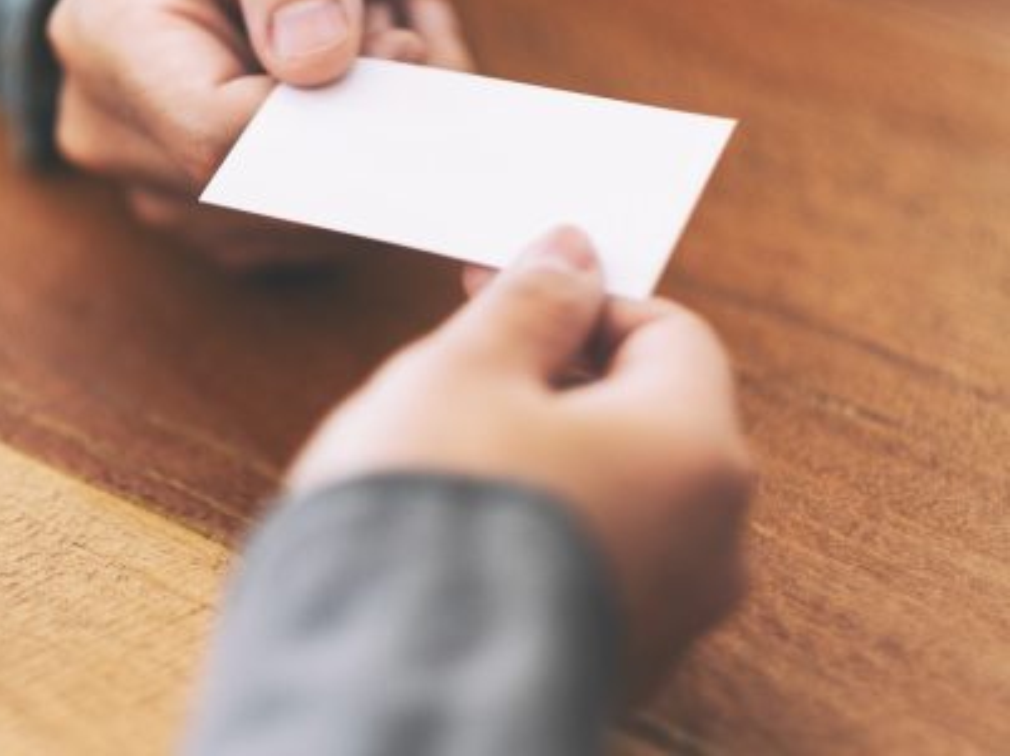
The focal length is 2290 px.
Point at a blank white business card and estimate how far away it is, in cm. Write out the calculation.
Position in the image: (473, 164)
Opposite edges: (232, 149), (704, 184)
Size in pixels = √((704 − 232)² + (184 − 149)²) = 473 px
Actual size ≈ 8.4 cm
Distance = focal length × actual size ÷ size in pixels = 2290 × 8.4 ÷ 473 = 40.7 cm
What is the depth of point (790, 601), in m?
0.394
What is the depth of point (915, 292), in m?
0.463
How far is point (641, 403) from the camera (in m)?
0.345
